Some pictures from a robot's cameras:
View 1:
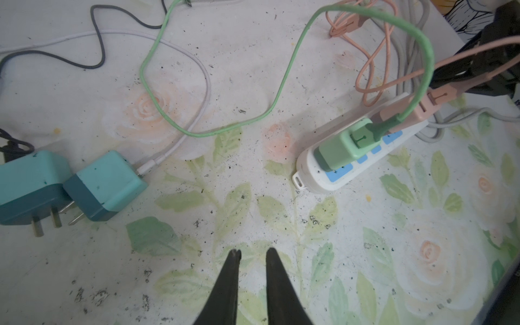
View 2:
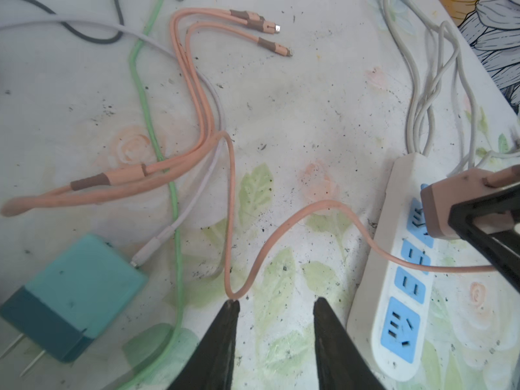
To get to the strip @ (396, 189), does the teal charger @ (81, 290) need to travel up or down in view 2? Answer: Up.
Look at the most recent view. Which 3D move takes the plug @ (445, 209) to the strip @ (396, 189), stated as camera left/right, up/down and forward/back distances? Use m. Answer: 0.008 meters to the left, 0.014 meters up, 0.055 meters forward.
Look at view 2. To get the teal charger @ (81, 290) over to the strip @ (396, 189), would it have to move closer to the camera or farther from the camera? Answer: Farther.
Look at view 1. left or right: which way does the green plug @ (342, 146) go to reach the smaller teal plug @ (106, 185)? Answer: Left.
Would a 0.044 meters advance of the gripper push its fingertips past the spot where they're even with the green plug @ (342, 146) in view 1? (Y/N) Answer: N.
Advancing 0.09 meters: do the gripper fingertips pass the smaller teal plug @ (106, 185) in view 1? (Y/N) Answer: Y.
